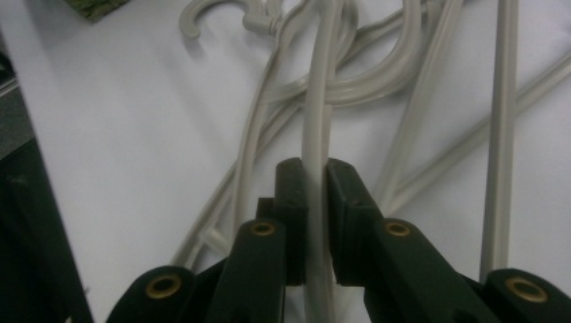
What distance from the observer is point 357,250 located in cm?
7.7

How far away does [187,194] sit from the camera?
0.194m

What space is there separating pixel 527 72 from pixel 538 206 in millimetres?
87

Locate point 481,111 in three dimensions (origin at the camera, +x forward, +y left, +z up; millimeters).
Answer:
(182, -123, 31)

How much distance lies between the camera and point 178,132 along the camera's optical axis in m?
0.210

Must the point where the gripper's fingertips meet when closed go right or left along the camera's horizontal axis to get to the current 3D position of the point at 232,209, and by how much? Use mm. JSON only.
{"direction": "left", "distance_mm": 41}

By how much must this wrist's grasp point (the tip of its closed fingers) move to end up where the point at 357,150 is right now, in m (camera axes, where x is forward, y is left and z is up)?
(0.074, -0.037, 0.014)

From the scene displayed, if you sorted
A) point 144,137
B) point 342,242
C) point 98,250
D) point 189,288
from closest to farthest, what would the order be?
point 189,288
point 342,242
point 98,250
point 144,137

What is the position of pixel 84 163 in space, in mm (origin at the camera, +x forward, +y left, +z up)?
(214, 148, -2)

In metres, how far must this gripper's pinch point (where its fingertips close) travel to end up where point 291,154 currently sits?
0.081

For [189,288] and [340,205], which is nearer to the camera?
[189,288]

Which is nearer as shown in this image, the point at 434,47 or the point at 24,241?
the point at 434,47

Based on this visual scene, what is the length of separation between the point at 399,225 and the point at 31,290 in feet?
1.078

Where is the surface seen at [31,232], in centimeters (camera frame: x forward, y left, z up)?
(28.1, 24.5, -6.9)

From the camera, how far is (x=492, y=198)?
0.164 metres

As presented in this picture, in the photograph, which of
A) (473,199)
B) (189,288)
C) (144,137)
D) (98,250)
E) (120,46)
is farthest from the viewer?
(120,46)

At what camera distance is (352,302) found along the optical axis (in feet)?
0.511

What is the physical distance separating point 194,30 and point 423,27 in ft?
0.562

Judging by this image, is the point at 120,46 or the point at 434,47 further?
the point at 120,46

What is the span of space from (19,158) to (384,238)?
442mm

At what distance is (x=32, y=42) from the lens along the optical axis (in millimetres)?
258

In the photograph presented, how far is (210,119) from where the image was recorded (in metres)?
0.209

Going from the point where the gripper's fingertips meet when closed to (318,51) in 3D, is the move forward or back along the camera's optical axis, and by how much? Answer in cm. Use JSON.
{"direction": "forward", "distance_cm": 5.5}

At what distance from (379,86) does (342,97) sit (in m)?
0.024

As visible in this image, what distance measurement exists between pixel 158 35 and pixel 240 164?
141mm

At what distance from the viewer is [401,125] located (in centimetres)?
18.5

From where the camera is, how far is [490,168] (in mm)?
170
